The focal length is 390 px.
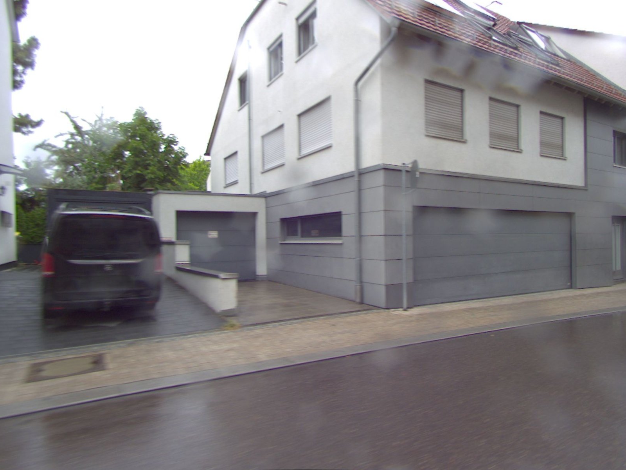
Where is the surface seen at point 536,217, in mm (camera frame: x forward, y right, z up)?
(11444, 6578, 491)

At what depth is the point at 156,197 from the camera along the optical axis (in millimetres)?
11525

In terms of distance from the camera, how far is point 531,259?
1135 cm

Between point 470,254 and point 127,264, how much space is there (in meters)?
7.91

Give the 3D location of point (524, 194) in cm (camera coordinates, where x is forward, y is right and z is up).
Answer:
(1087, 591, 110)

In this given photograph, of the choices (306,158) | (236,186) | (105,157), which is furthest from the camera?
(105,157)

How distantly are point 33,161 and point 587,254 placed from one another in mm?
23168

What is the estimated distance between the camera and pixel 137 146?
1612 centimetres

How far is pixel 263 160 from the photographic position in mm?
13392

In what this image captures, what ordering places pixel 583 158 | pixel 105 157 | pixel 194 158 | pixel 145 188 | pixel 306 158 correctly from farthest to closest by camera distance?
pixel 194 158 > pixel 105 157 > pixel 145 188 > pixel 583 158 > pixel 306 158

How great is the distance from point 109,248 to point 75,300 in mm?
949

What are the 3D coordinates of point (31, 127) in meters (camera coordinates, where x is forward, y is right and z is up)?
(22.39, -16.48, 6.03)

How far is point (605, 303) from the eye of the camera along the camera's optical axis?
9.46 m

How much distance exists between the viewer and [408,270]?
336 inches

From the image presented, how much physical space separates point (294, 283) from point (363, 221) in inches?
144

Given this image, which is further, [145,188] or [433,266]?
[145,188]

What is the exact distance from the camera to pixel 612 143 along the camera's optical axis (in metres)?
14.4

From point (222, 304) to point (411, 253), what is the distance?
4.32m

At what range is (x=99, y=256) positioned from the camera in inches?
248

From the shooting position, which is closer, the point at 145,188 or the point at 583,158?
the point at 583,158

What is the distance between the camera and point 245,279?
42.4 feet

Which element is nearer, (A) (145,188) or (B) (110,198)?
(B) (110,198)

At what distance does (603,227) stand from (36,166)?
77.6 ft
